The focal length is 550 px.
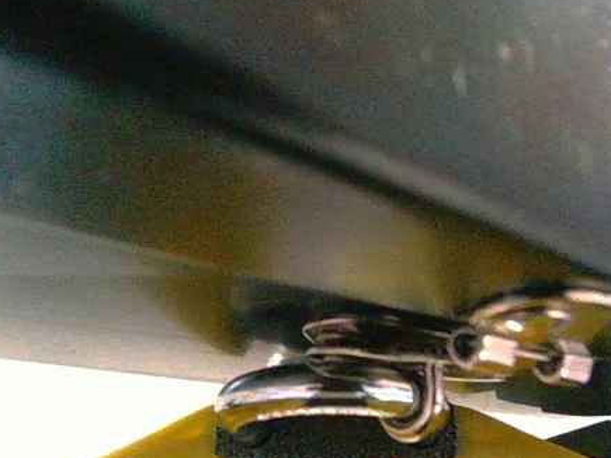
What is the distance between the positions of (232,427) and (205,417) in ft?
0.041

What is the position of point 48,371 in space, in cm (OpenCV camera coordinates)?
(-11.0, 6.1, 24.1)

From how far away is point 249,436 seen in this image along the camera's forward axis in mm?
76

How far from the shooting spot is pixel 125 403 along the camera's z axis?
264 millimetres

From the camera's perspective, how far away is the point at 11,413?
0.805ft

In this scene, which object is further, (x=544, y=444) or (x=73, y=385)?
(x=73, y=385)

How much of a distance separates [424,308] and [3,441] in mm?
255

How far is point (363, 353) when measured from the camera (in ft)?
0.228

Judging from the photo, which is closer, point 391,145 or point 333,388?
point 391,145

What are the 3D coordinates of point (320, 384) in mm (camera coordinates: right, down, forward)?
(2, 20, 70)

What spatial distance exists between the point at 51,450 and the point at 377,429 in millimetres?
238

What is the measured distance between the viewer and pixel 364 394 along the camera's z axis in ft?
0.228

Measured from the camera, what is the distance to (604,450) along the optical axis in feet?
0.524

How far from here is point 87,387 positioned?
0.251 metres

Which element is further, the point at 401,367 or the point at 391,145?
the point at 401,367

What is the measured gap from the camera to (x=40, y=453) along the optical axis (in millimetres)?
261
